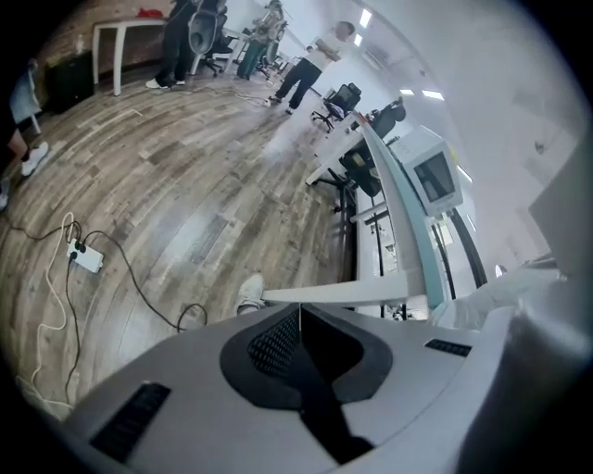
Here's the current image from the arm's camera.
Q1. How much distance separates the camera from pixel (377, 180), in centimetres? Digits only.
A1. 117.2

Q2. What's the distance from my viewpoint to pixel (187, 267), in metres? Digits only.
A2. 0.540

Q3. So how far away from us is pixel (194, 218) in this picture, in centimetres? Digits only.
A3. 63.0

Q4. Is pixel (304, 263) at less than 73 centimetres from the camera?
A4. no

